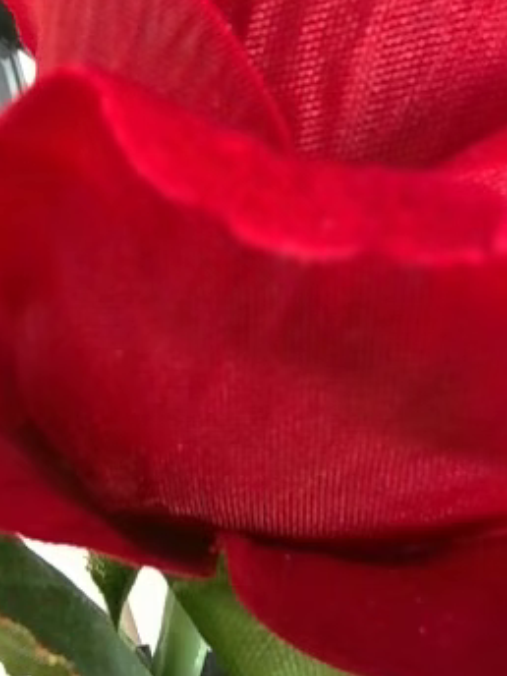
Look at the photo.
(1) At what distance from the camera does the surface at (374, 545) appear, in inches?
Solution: 2.8 in.
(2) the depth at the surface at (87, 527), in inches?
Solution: 2.9 in.
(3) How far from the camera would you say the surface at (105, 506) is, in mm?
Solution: 78 mm.
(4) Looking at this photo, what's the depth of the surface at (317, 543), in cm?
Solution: 7.3 cm.
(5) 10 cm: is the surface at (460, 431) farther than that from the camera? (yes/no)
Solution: No.
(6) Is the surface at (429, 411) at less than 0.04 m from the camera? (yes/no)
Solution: No.
